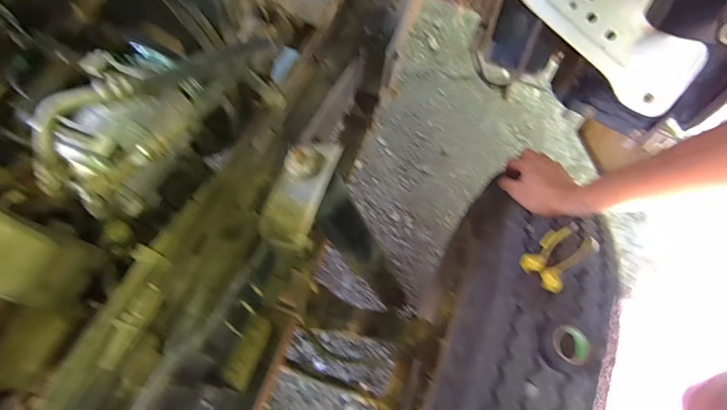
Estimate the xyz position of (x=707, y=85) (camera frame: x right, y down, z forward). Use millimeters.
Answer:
(470, -163, 560)

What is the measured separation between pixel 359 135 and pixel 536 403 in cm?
75.0

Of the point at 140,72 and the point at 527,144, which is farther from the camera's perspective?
the point at 527,144

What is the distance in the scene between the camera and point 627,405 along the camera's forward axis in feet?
3.79

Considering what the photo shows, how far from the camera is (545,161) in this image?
0.63 m

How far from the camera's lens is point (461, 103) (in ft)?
5.17

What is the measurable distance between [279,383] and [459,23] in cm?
151.8

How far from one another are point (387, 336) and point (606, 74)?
24.27 inches

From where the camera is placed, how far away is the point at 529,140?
151.6 cm

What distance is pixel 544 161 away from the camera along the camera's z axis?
0.63 metres

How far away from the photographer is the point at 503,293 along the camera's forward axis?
0.52m

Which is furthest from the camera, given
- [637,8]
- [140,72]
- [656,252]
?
[656,252]

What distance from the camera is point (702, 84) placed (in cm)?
56.3

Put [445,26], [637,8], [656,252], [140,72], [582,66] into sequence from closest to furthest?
[140,72]
[637,8]
[582,66]
[656,252]
[445,26]

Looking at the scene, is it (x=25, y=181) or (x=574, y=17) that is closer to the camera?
(x=25, y=181)

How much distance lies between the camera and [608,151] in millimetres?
801

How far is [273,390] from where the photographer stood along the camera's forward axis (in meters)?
1.14

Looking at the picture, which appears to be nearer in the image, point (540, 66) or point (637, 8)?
point (637, 8)

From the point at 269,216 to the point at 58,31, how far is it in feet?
1.03

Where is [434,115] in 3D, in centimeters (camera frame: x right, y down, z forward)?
(26.7, -33.9, 155.2)

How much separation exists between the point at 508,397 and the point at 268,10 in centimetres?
77.6

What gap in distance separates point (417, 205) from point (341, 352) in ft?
1.75

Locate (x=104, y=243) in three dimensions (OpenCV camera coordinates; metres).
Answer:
(-0.358, 0.053, 0.566)
